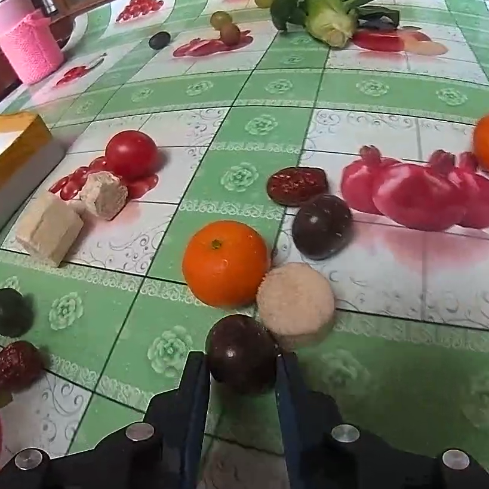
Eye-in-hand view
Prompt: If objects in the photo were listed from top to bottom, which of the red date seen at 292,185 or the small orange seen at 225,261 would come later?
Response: The small orange.

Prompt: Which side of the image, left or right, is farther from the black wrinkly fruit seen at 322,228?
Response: Left.

